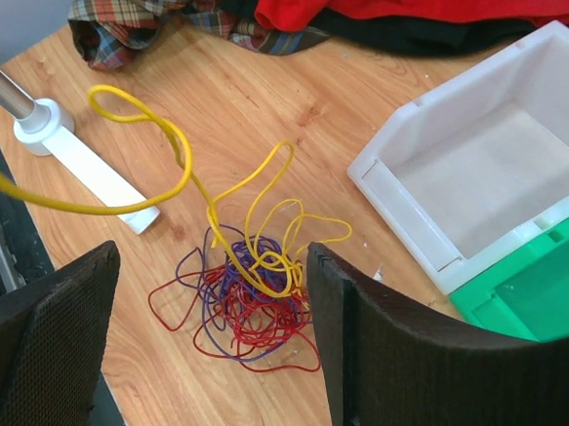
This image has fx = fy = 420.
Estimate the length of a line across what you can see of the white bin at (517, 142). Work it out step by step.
Actual size ≈ 12.2 cm
Edges: (463, 73), (556, 223)
Apparent size = √((556 − 463)² + (223 − 73)²) = 176 px
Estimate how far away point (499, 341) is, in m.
0.06
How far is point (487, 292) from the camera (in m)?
0.27
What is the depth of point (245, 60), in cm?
45.6
